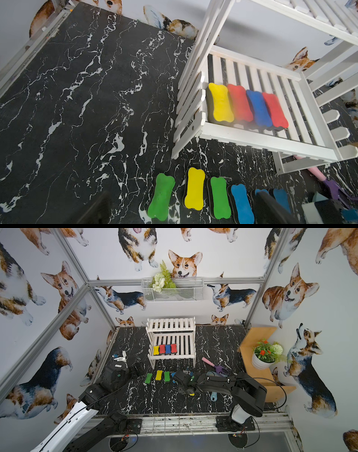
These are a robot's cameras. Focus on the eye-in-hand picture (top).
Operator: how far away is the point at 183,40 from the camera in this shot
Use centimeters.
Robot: 54.9 centimeters
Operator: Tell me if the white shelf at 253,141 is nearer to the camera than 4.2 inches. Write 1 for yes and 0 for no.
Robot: 0
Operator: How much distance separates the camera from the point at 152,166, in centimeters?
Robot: 32.1 centimeters
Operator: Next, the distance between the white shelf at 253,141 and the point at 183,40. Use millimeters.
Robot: 431 millimeters
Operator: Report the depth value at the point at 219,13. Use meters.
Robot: 0.206 meters
